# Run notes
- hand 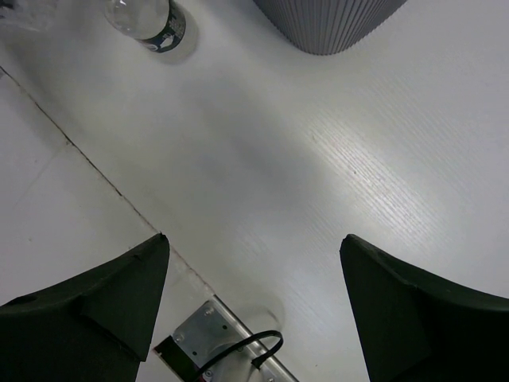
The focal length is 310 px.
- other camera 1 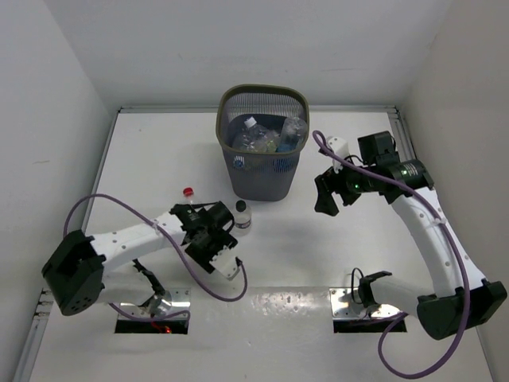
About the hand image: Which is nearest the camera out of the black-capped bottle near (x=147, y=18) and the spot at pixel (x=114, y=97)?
The black-capped bottle near (x=147, y=18).
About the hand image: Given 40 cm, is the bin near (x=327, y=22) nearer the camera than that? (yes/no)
Yes.
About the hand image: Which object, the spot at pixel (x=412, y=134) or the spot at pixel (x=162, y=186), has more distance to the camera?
The spot at pixel (x=162, y=186).
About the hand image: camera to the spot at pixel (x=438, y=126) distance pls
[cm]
About 34.6 cm.
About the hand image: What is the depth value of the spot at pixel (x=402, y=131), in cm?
About 35.3 cm.
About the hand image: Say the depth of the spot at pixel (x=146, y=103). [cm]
About 39.7 cm.
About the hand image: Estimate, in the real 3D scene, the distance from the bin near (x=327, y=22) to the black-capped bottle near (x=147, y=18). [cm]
About 16.0 cm.
